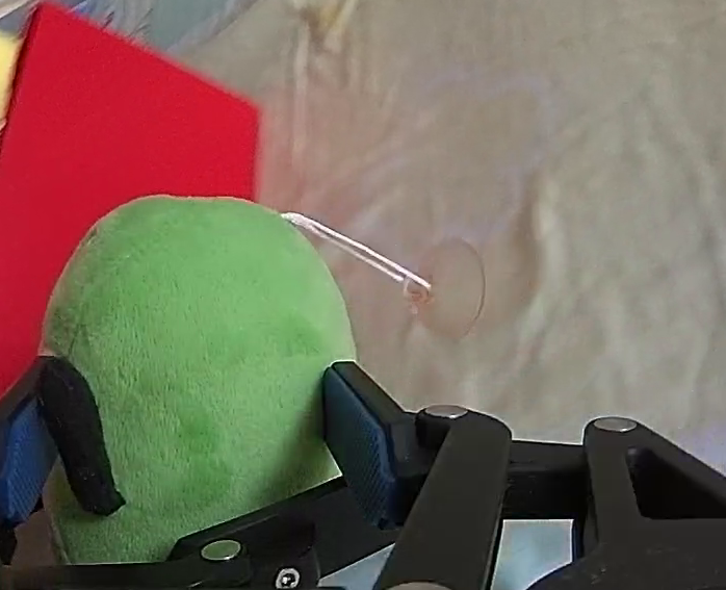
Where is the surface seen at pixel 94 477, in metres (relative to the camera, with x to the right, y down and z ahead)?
(-0.042, 0.031, 0.118)

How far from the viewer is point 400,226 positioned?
0.286 metres

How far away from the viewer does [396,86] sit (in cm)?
31.0

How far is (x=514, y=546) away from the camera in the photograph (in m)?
0.205

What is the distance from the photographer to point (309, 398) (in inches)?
5.25

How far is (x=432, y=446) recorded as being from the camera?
102 mm

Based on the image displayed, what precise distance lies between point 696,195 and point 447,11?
14.3 centimetres

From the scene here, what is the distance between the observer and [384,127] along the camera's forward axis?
30.8cm

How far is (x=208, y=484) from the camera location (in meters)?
0.124

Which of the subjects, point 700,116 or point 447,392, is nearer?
point 700,116

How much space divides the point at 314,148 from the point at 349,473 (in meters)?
0.240

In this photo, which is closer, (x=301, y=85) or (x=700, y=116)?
(x=700, y=116)

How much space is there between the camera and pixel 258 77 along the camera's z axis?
39.9 cm

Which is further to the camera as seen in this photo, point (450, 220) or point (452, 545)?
point (450, 220)

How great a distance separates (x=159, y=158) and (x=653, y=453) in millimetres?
282

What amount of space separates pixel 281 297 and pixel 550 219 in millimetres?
126

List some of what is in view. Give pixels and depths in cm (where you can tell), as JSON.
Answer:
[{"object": "red box", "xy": [111, 179], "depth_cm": 30.7}, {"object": "clear suction cup", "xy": [451, 288]}]

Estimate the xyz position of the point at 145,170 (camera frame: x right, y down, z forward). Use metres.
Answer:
(-0.094, -0.054, 0.322)
